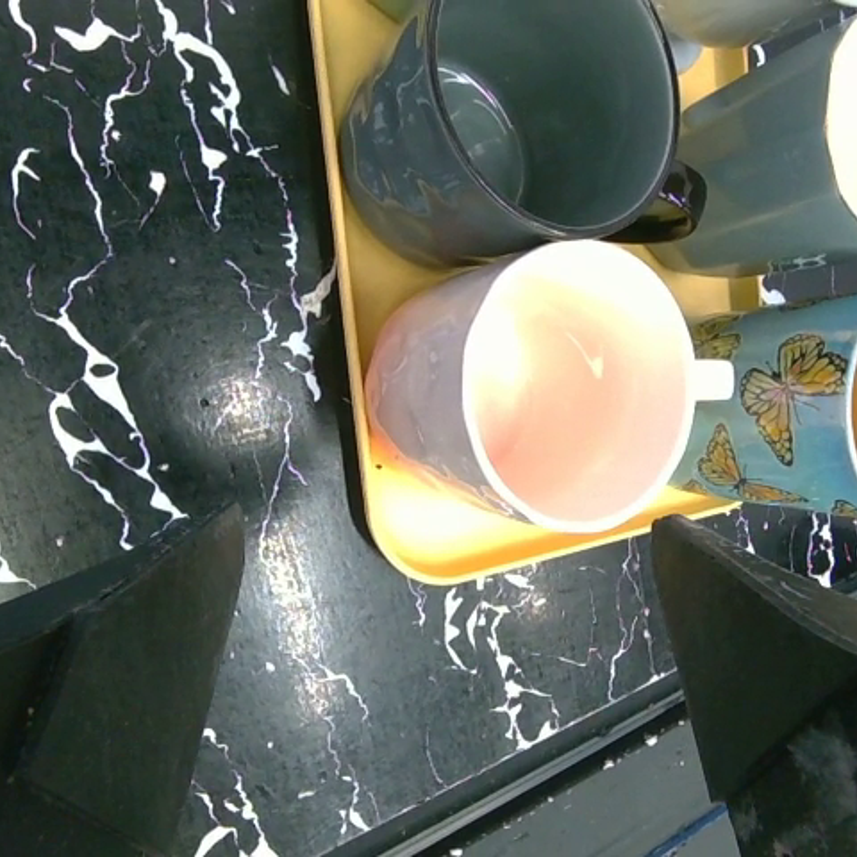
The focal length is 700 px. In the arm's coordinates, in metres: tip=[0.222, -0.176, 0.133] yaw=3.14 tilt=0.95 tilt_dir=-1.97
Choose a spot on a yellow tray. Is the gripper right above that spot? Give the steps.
Yellow tray: at (440, 540)
Spot straight below the gripper: (294, 478)
Gap right in the image ≈ 0.060 m
Gap up in the image ≈ -0.026 m
Image right, in the arm's axes = (cos(yaw), sin(yaw)) = (cos(3.14), sin(3.14)) = (-1.000, 0.002)
Image up, in the arm's axes = (-sin(yaw), cos(yaw)) = (-0.002, -1.000)
Move = gap right × image right + gap up × image up = 0.060 × (-1.000, 0.002) + (-0.026) × (-0.002, -1.000) = (-0.060, 0.026) m
New position = tip + move = (0.222, -0.176) + (-0.060, 0.026) = (0.162, -0.150) m
Distance to move = √((-0.060)² + 0.026²) = 0.065 m
Lined up (within 0.02 m)? 0.065 ≥ 0.02, so no
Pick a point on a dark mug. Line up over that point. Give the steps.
Dark mug: at (515, 125)
Spot straight below the gripper: (294, 478)
Gap right in the image ≈ 0.084 m
Gap up in the image ≈ 0.142 m
Image right, in the arm's axes = (cos(yaw), sin(yaw)) = (cos(3.14), sin(3.14)) = (-1.000, 0.002)
Image up, in the arm's axes = (-sin(yaw), cos(yaw)) = (-0.002, -1.000)
Move = gap right × image right + gap up × image up = 0.084 × (-1.000, 0.002) + 0.142 × (-0.002, -1.000) = (-0.084, -0.142) m
New position = tip + move = (0.222, -0.176) + (-0.084, -0.142) = (0.138, -0.318) m
Distance to move = √((-0.084)² + (-0.142)²) = 0.165 m
Already lined up (within 0.02 m)? 0.165 ≥ 0.02, so no
